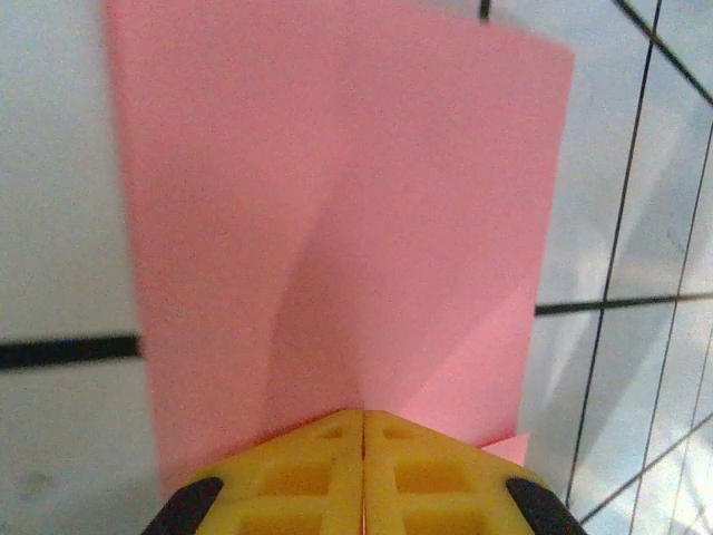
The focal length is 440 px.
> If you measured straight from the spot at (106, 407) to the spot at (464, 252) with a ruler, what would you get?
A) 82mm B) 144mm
A) 82mm
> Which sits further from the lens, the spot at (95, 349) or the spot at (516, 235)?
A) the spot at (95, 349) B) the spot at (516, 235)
B) the spot at (516, 235)
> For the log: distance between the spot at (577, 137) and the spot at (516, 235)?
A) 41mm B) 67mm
A) 41mm
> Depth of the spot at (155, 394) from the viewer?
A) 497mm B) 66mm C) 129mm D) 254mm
B) 66mm
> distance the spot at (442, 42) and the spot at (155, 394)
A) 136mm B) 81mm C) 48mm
B) 81mm
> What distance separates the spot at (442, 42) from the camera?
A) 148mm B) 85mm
B) 85mm
